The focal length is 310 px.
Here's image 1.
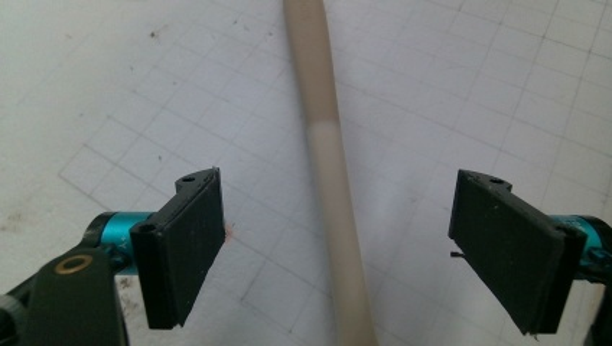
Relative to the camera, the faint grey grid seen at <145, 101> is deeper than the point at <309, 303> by 4.6 centimetres.
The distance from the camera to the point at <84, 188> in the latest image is 15.9 centimetres.
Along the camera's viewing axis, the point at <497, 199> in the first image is 8.1 centimetres out.
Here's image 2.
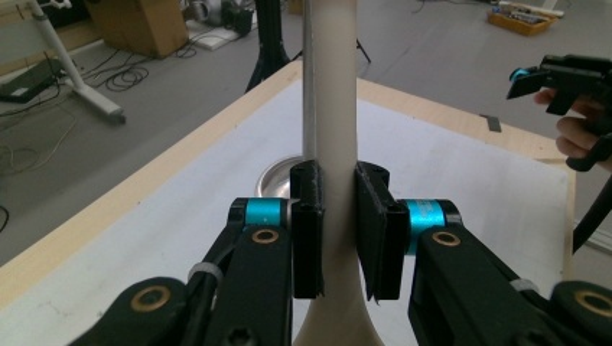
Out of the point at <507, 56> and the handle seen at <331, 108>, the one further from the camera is the point at <507, 56>.
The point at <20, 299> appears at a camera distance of 34.0 centimetres.
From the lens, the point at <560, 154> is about 53.6 centimetres away.
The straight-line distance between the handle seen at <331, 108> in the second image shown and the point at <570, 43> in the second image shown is 315.7 centimetres.
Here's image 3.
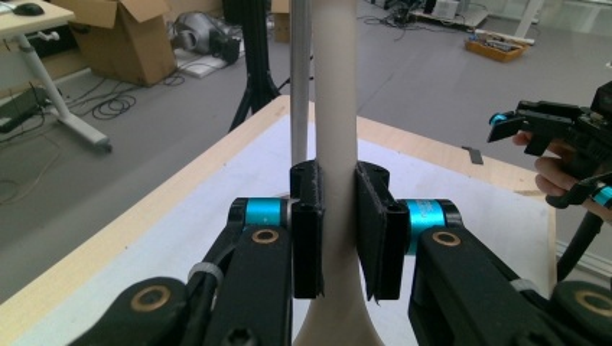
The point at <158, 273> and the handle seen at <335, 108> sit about 39.0 centimetres from each other.
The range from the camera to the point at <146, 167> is 148.8 centimetres.
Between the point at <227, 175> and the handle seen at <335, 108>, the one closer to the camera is the handle seen at <335, 108>.
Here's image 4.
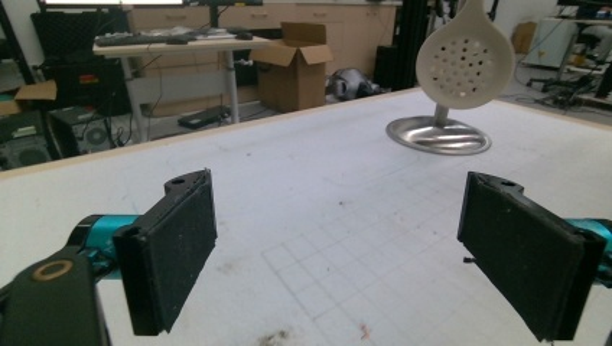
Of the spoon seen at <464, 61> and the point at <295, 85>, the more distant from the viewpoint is the point at <295, 85>.
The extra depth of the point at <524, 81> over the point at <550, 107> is 91.8 centimetres.
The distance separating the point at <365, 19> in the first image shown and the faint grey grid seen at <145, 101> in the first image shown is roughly 13.8 centimetres.
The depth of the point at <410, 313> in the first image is 12.7 centimetres.
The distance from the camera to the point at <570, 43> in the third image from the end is 235.1 centimetres.
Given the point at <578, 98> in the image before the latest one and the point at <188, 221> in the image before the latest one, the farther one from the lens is the point at <578, 98> in the image before the latest one.
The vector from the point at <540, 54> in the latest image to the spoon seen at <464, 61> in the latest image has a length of 499.6 centimetres.
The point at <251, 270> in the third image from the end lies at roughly 5.9 centimetres from the camera.
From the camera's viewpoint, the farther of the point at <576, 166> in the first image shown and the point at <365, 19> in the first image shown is the point at <365, 19> in the first image shown.
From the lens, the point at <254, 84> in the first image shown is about 17.5 centimetres away.
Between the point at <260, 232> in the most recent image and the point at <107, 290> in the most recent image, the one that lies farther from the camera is the point at <260, 232> in the most recent image.
